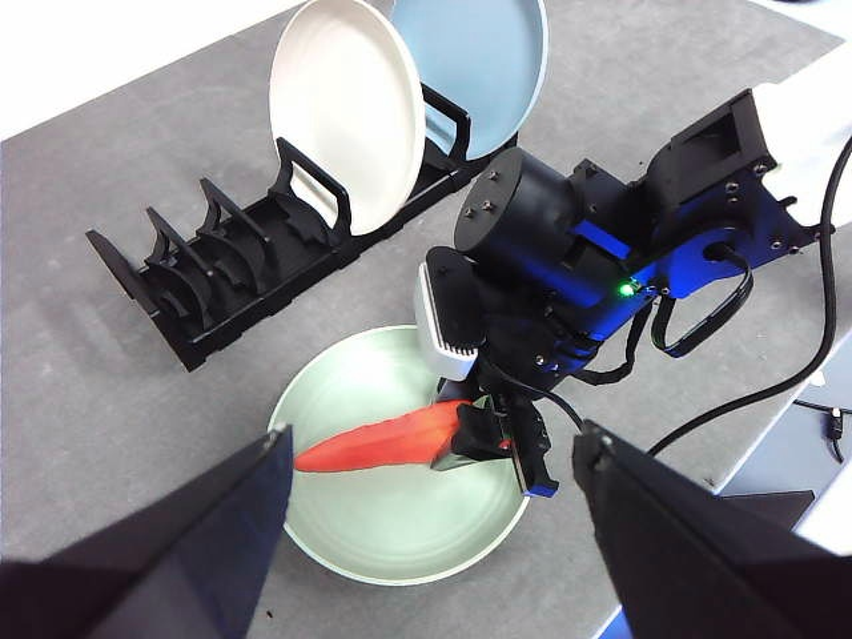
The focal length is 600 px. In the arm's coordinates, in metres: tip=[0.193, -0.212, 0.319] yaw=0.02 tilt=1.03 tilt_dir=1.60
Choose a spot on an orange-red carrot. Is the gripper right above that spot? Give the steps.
Orange-red carrot: pixel (409, 438)
Spot straight below the gripper: below the picture
Offset right in the picture: about -0.025 m
Offset up in the picture: about 0.131 m
Picture right, in the arm's axes = (cos(yaw), sin(yaw)) = (cos(0.02), sin(0.02)) = (1.000, 0.020)
Picture up, in the arm's axes = (-sin(yaw), cos(yaw)) = (-0.020, 1.000)
Move = offset right * picture right + offset up * picture up = -0.025 * (1.000, 0.020) + 0.131 * (-0.020, 1.000) = (-0.028, 0.131) m
Target = tip + move = (0.193, -0.212) + (-0.028, 0.131) = (0.165, -0.081) m
Distance to move = sqrt((-0.028)^2 + 0.131^2) = 0.134 m
Lined up (within 0.02 m)? 0.134 >= 0.02, so no
